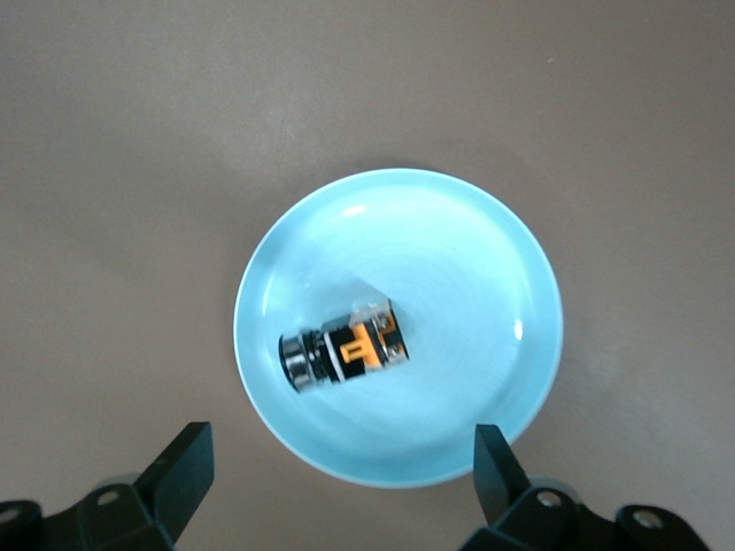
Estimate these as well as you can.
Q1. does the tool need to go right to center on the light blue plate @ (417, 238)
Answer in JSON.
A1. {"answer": true}

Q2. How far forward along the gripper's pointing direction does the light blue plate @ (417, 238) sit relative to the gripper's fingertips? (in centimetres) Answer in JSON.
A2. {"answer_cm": 10.3}

